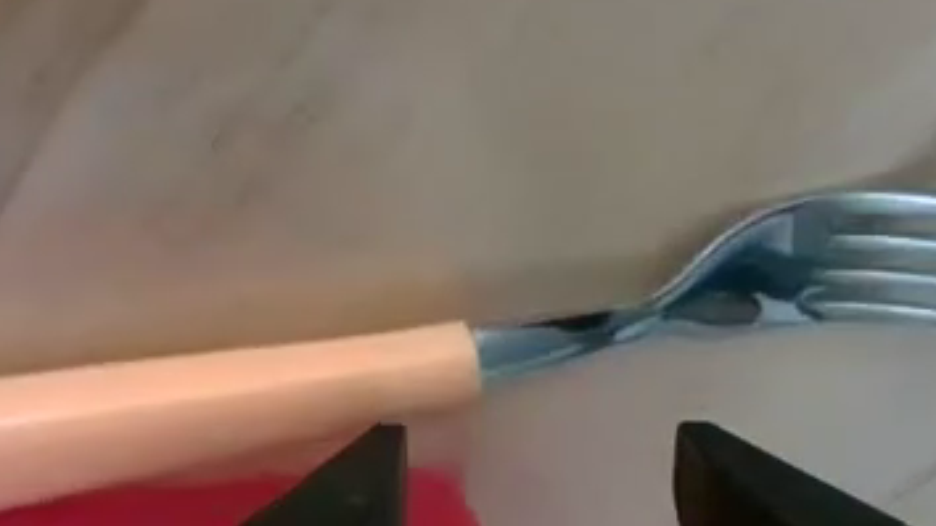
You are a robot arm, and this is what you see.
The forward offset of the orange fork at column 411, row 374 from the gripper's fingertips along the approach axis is 1.0 centimeters.
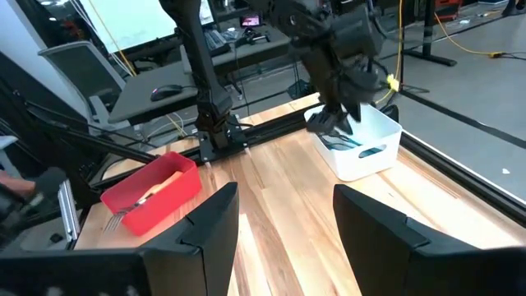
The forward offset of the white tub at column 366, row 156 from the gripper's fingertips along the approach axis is 35.3 centimeters.
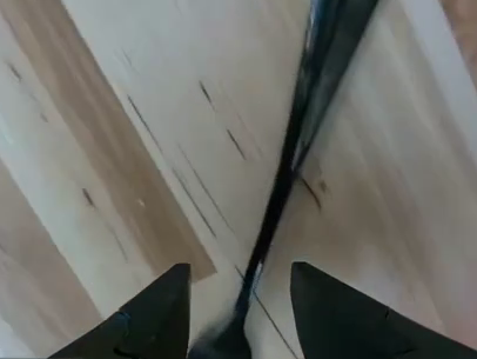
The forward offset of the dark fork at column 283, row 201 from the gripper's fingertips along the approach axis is 1.6 centimeters.
